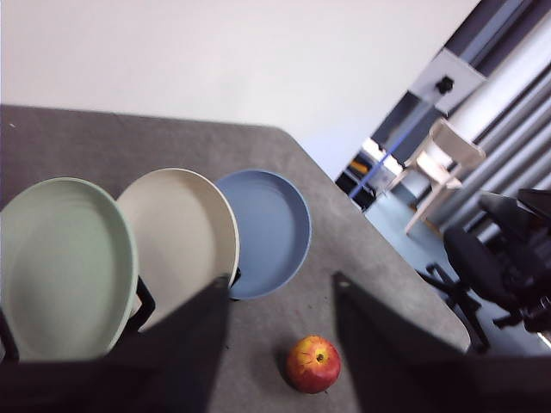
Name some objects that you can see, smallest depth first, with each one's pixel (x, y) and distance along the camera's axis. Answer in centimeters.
green plate: [68, 283]; 38.1 cm
beige plate: [185, 230]; 48.0 cm
red apple: [313, 364]; 51.8 cm
blue plate: [272, 216]; 58.8 cm
black office chair: [478, 269]; 191.1 cm
wooden chair: [466, 155]; 232.0 cm

